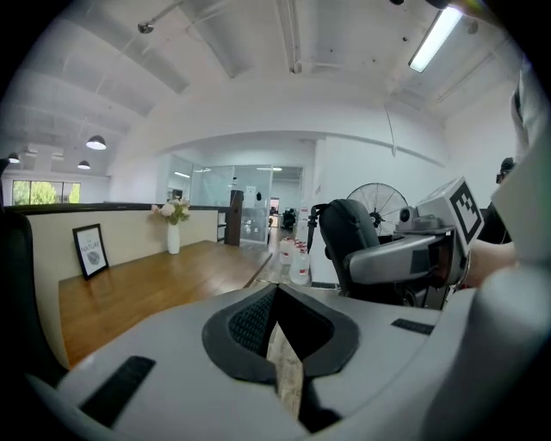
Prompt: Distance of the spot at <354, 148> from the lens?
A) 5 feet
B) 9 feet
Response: A

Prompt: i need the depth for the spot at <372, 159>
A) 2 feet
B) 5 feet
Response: B

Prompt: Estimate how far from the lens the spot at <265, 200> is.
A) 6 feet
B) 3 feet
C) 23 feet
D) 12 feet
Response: D

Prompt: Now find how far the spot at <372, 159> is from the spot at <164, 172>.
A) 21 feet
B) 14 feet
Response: B

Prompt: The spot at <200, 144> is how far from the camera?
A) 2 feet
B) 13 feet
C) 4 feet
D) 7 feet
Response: D

